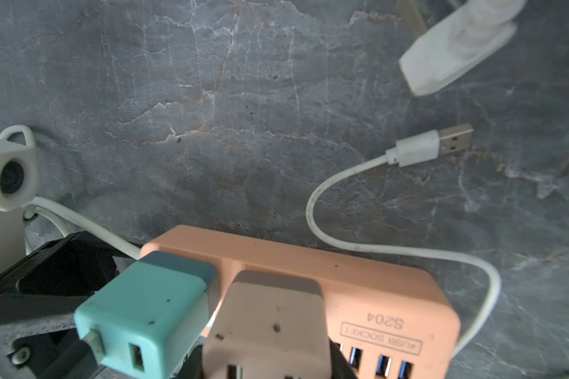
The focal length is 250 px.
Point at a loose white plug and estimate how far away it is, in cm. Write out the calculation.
Position in the image: (452, 57)
Endpoints: (448, 15), (481, 61)
Size in pixels = √((481 − 448)² + (61 − 15)²) = 57 px
Real size ≈ 1.8 cm
Distance = focal length × real size ÷ size in pixels = 250 × 1.8 ÷ 57 = 7.9 cm
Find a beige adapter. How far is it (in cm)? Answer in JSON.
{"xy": [266, 332], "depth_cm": 8.0}
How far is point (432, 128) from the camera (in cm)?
11.6
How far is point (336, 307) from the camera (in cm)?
10.9
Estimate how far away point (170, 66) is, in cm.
17.0
